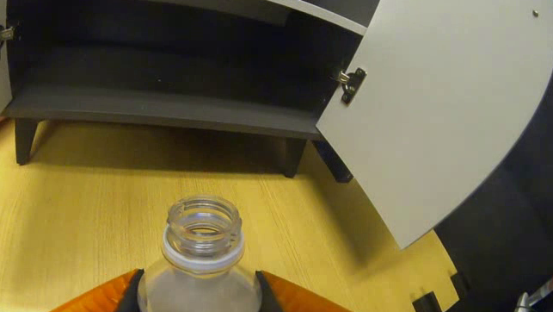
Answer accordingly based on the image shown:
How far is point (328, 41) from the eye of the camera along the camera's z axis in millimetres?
400

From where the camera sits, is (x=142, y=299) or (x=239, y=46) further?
(x=239, y=46)

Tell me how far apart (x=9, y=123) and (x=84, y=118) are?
0.740 ft

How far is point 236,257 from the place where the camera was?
0.314 ft

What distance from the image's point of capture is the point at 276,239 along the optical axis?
361mm

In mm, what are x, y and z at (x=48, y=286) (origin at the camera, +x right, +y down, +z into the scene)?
(-219, 155, 176)

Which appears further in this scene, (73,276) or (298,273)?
(298,273)

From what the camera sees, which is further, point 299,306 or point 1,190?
point 1,190

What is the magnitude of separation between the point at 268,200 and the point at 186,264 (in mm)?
326

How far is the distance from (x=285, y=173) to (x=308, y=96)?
150mm

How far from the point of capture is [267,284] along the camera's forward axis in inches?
5.21

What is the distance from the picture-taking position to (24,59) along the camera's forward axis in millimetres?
223

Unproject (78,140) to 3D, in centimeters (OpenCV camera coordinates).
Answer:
(-29.5, -3.0, 33.6)

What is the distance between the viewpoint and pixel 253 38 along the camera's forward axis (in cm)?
52.5

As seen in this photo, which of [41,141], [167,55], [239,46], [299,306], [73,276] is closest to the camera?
[299,306]

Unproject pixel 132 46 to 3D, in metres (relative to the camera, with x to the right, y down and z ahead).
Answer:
(-0.252, -0.235, 0.419)

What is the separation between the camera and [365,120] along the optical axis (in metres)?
0.331

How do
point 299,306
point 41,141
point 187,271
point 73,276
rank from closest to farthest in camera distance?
point 187,271 → point 299,306 → point 73,276 → point 41,141

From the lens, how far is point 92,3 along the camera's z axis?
1.136 feet

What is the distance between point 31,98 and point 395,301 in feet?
1.981

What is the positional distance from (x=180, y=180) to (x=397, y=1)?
416 millimetres

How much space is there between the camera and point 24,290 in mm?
155

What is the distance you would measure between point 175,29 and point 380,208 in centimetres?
48.4
